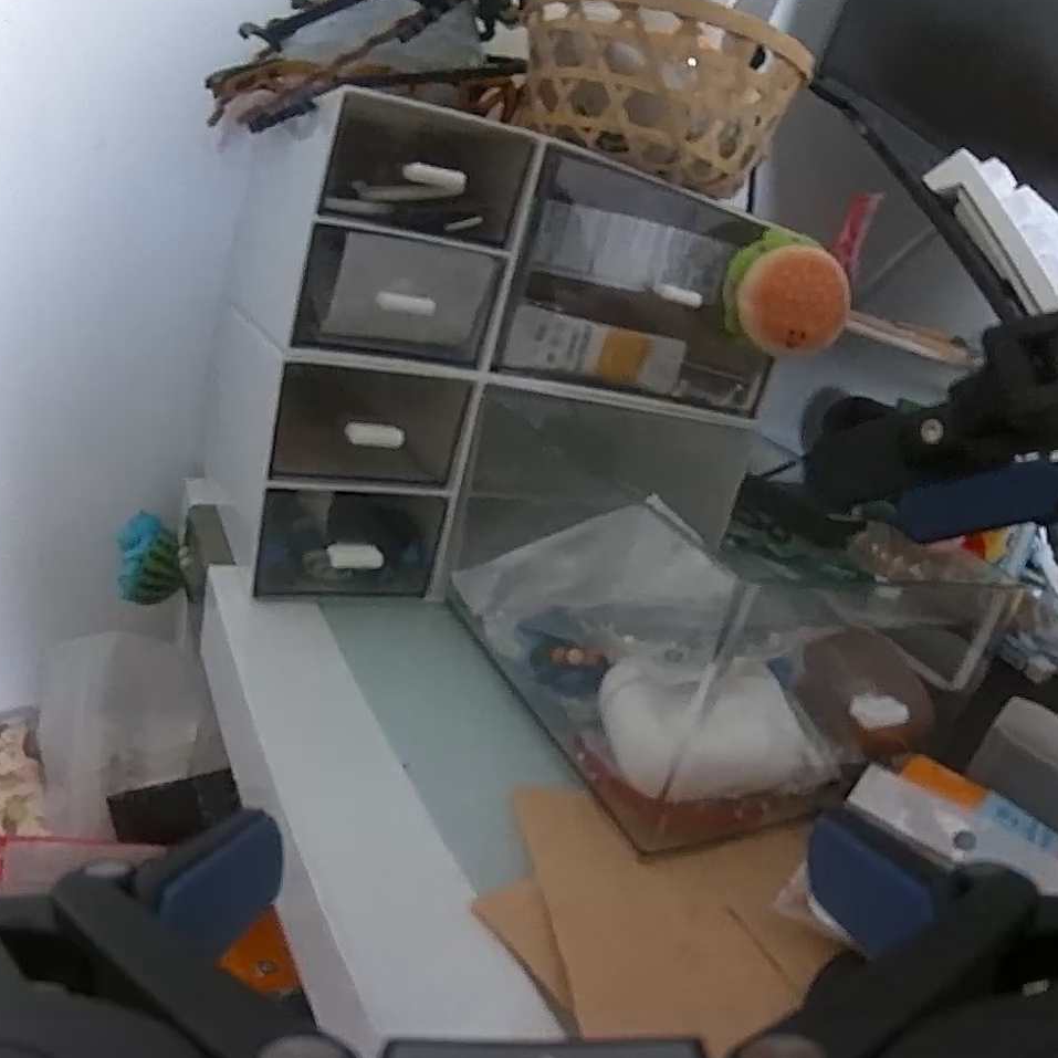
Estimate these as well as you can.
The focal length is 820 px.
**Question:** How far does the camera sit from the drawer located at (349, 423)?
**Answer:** From the viewpoint of this photo, the drawer located at (349, 423) is 27.4 cm away.

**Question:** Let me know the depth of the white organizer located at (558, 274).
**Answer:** Measured from the camera, the white organizer located at (558, 274) is 28.9 cm away.

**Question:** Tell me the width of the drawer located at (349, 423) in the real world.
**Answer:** The physical width of the drawer located at (349, 423) comes out to 4.0 cm.

